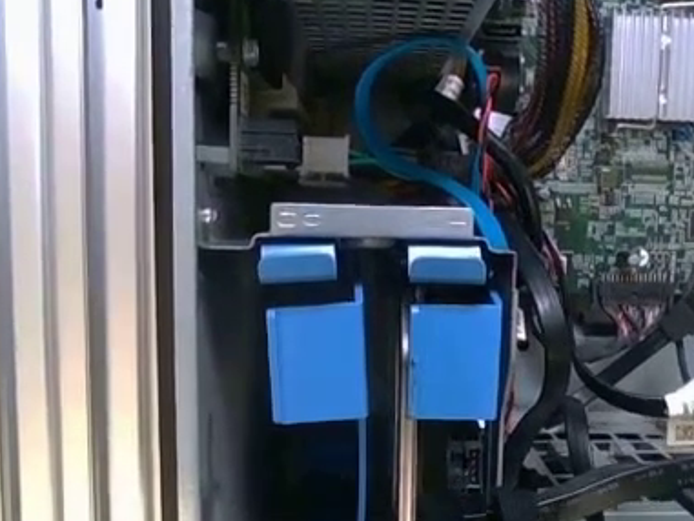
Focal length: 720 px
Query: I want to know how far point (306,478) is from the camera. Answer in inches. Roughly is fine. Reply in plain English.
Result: About 11 in from the camera.
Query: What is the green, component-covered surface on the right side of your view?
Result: It is a circuit board, likely the computer's motherboard.
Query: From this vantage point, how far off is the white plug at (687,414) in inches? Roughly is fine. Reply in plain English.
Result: 11 in, roughly.
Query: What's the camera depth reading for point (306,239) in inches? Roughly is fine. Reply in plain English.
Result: Roughly 6 in.
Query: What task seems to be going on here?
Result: It looks like work inside an opened computer or server case, but the exact step isn't clear from this view.
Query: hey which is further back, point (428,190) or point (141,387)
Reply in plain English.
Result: Point (141,387), I'd say.
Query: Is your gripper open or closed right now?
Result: I can't tell, because no gripper fingers are clearly visible in this view.
